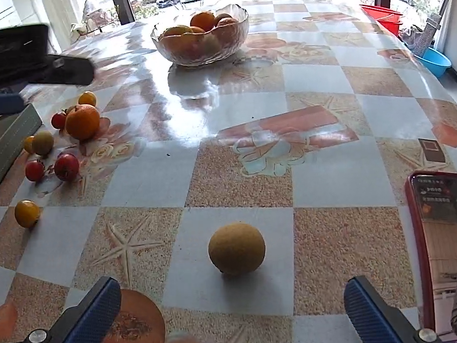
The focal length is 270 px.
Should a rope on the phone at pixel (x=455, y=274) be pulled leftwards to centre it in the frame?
yes
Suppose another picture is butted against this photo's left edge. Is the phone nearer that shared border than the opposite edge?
no
